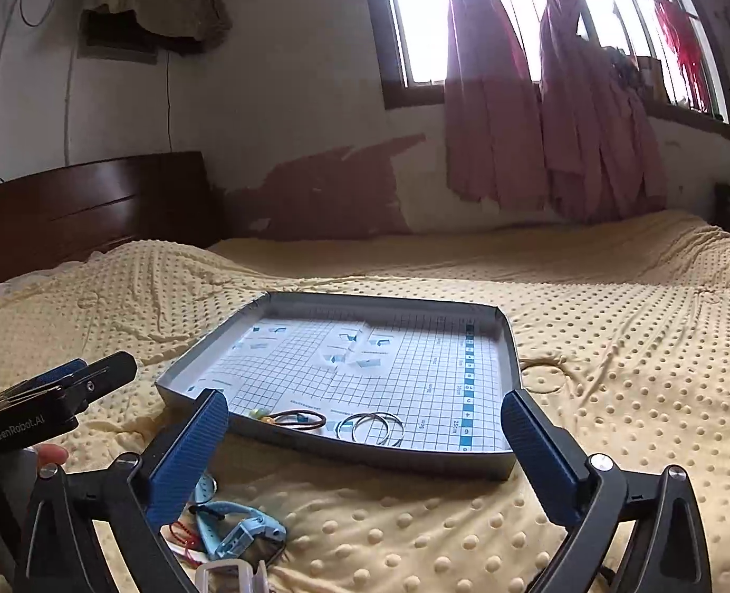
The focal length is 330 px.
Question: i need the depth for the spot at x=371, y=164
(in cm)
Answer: 117.0 cm

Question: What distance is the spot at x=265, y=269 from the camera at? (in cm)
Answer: 100.2 cm

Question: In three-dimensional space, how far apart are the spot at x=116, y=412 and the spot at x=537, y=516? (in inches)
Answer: 17.0 in

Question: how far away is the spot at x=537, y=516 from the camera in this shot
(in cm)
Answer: 14.7 cm

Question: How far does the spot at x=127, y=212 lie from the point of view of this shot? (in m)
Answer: 0.892 m

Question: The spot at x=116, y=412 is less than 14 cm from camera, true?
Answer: Nope

